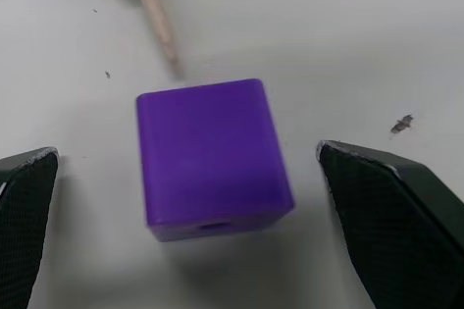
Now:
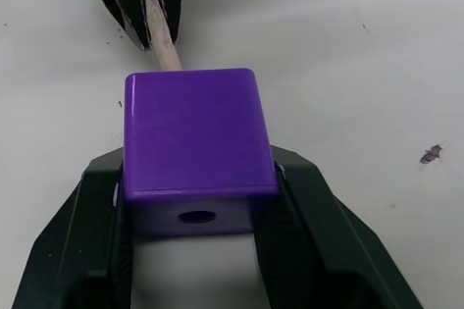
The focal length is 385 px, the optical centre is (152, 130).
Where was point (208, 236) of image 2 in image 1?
on the gripper
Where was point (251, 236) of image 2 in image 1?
on the gripper
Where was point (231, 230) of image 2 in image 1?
on the gripper
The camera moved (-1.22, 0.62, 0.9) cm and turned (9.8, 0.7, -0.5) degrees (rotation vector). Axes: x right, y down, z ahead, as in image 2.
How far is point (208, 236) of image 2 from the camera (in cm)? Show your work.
Match in image 1: it moves with the camera, so can't triangulate
Depth ≈ 9.0 cm
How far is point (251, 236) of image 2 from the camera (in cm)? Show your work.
Match in image 1: it moves with the camera, so can't triangulate
Depth ≈ 8.9 cm
